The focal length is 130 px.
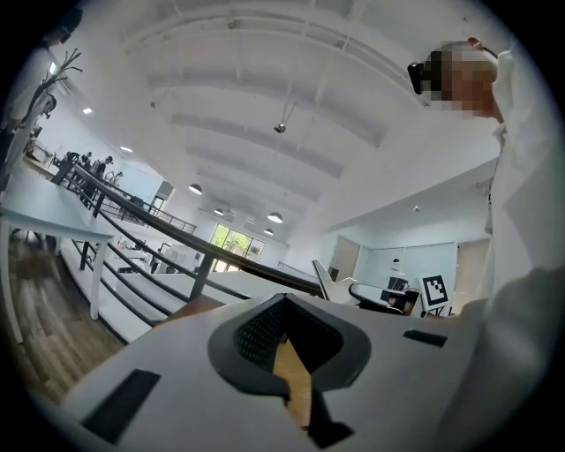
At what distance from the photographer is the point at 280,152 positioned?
3.39m

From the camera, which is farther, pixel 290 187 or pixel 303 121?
pixel 290 187

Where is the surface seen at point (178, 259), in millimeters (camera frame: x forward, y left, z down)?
(6994, 6485, 2000)

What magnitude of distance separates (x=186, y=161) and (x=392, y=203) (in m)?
6.88

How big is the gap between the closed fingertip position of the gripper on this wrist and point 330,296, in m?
0.17

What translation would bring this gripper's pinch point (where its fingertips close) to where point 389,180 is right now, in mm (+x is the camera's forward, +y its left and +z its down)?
(1474, -1529, -726)

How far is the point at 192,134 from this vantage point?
3494 mm

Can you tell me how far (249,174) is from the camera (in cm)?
466.3

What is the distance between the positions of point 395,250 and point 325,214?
88.93 inches

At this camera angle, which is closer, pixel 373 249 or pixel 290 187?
pixel 373 249

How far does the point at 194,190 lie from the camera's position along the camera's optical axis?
165.23 inches

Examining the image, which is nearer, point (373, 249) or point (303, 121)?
point (303, 121)

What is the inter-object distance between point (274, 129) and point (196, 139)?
3724 millimetres

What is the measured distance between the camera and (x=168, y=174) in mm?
4308

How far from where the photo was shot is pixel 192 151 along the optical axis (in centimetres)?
430.1

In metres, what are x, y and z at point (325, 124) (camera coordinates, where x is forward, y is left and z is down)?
(2.298, -0.862, -2.099)

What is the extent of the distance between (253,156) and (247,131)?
924 millimetres

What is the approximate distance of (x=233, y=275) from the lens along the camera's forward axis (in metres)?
2.32

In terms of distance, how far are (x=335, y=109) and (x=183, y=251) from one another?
9659 millimetres

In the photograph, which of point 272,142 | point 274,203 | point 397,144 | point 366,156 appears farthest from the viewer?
point 274,203

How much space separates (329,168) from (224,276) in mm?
3679

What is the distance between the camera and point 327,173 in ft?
11.43

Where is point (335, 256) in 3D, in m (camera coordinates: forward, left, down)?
(3.818, -1.574, 0.885)

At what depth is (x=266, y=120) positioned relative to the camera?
104.94 inches

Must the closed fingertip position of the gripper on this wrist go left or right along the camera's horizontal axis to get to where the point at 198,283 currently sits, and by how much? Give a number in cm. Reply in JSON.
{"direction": "left", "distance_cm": 57.8}

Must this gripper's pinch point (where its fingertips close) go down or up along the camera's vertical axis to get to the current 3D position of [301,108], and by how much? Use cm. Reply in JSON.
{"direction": "up", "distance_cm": 226.2}

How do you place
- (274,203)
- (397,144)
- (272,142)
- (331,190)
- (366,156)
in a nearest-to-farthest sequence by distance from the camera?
(397,144)
(366,156)
(272,142)
(331,190)
(274,203)
